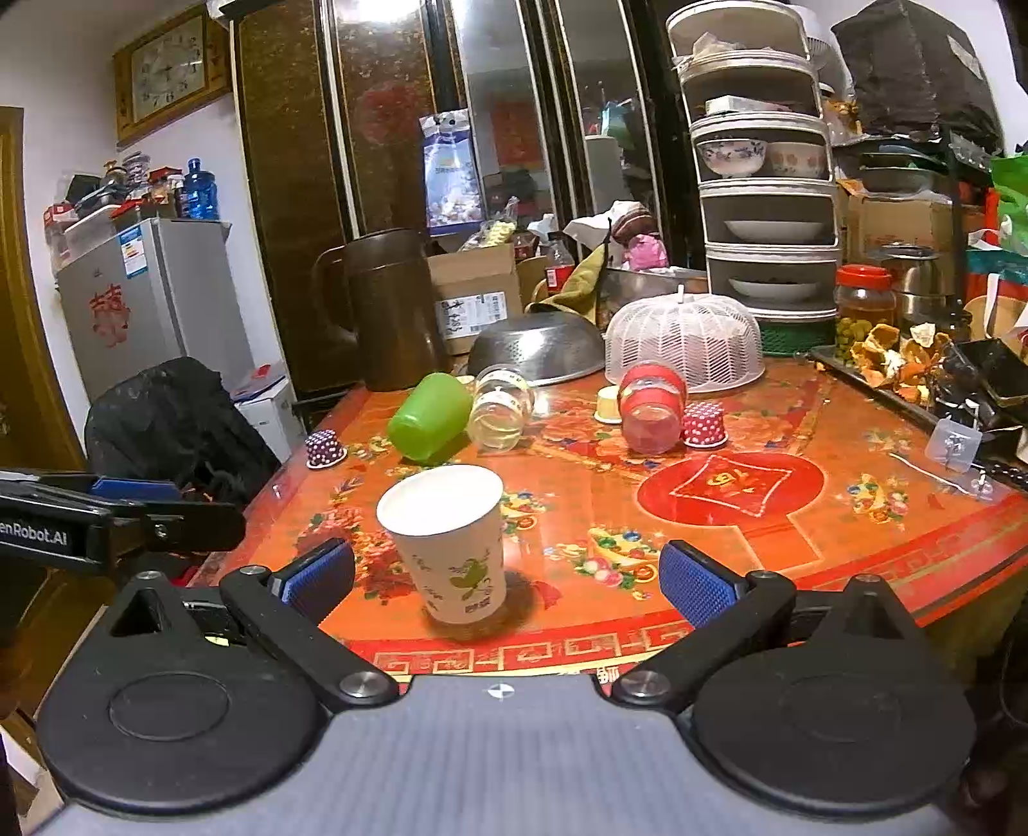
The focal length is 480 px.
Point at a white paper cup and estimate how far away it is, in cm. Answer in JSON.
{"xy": [444, 521], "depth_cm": 23.2}
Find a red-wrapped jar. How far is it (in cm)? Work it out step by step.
Pixel: (651, 393)
Edges: (618, 404), (682, 413)
Span in the image = √((682 - 618)² + (413 - 404)²) = 65 px
True span ≈ 5.7 cm
Depth = focal length · true span / span in the image = 480 · 5.7 / 65 = 42.1 cm
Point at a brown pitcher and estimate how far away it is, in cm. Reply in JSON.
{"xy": [387, 294], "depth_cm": 68.7}
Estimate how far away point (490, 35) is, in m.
1.000
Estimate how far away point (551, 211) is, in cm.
120.8
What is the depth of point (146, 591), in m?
0.070
